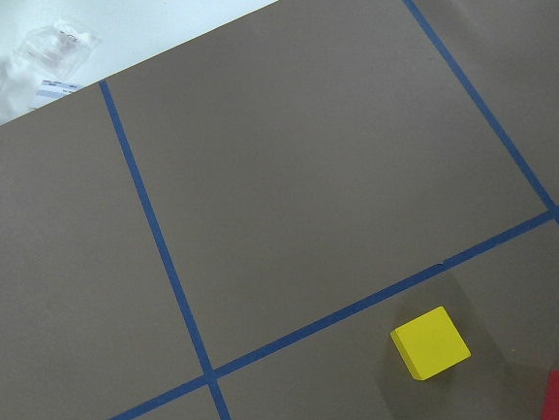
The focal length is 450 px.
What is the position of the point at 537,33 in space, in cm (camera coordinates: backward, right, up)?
(-54.5, 31.2, 21.4)

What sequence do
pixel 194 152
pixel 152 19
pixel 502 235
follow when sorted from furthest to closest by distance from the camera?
pixel 152 19 → pixel 194 152 → pixel 502 235

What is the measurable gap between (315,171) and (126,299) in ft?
0.84

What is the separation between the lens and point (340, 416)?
0.44 m

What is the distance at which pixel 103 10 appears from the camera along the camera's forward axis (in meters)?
0.74

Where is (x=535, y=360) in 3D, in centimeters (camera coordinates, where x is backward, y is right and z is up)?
(-43.5, 25.1, -14.7)

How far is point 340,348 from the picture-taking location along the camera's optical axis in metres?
0.46

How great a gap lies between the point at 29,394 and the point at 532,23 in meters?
0.72

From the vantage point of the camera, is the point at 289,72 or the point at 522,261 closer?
the point at 522,261

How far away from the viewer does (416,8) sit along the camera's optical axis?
0.58 metres

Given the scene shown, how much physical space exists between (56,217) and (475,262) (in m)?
0.48

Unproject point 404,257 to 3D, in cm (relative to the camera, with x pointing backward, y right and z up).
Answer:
(-48.0, 13.4, -5.1)

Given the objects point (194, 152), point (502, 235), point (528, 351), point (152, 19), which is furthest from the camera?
point (152, 19)

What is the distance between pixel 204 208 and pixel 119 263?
0.379ft

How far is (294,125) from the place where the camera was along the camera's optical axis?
21.42 inches

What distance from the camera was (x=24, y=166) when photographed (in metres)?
0.57

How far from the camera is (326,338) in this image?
46.4 cm

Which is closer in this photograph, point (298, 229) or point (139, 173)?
point (298, 229)

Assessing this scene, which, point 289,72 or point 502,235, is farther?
point 289,72

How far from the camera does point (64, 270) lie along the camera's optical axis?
52.0 centimetres

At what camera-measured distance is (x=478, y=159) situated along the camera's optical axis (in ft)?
1.66

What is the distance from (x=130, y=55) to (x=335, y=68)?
0.34 meters

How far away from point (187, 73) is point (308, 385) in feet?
1.33
